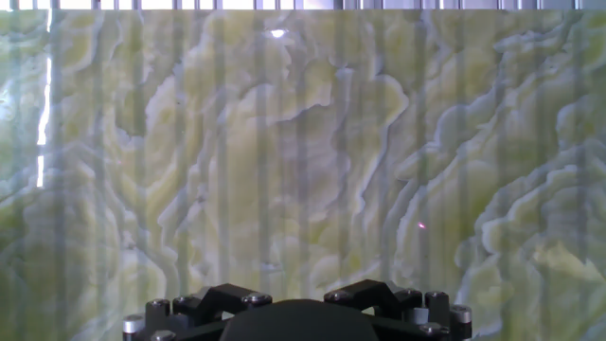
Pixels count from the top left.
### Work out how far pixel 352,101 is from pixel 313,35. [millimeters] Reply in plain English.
Roughly 76 mm in a straight line.

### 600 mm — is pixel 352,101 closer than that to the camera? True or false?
true

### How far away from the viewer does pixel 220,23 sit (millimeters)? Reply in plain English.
423 mm from the camera.

